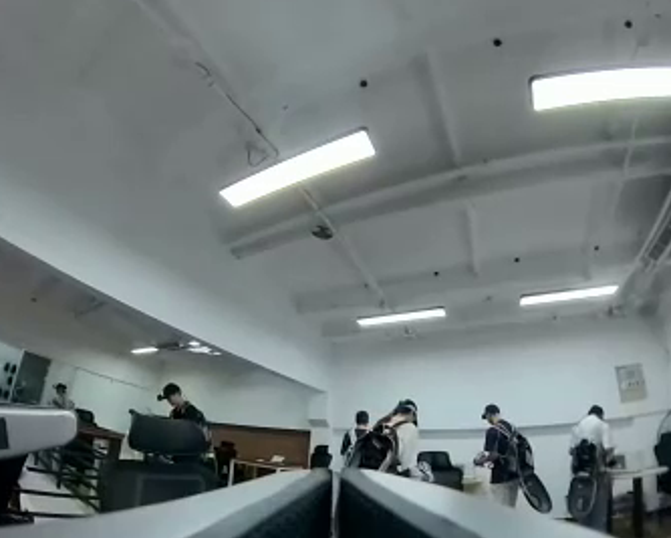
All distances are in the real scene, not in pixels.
From the spot at pixel <541, 133> to the spot at pixel <422, 222> it is 1.5 metres.
Between the spot at pixel <210, 311> and the spot at pixel <541, 133>, the one closer to the camera is the spot at pixel <541, 133>.
In this image, the depth of the spot at pixel <192, 275> is roughly 3.3 metres.
The actual distance between the spot at pixel <355, 244> and the spot at pixel <375, 252> is close to 0.3 metres.
A straight line from the spot at pixel <192, 275> to the spot at pixel <115, 488> would be 2.9 metres long.
The spot at pixel <115, 488> sits 0.6 metres from the camera.
Comparing the spot at pixel <422, 222> with the spot at pixel <375, 252>, the object at greater depth is the spot at pixel <375, 252>.
